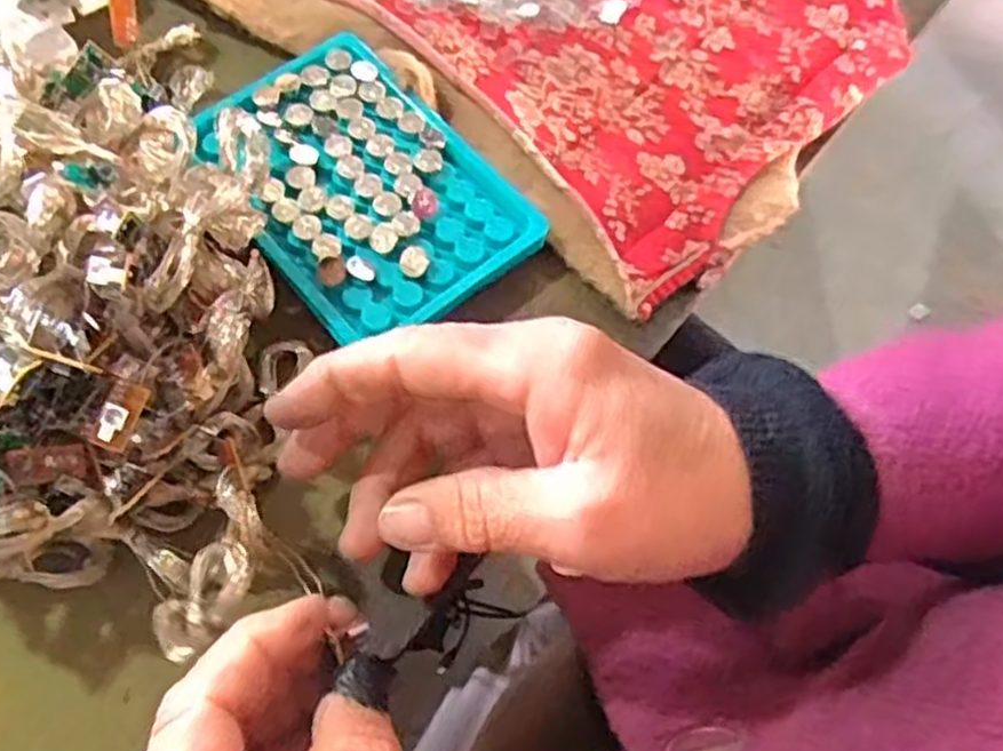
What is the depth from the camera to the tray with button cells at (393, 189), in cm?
33.9
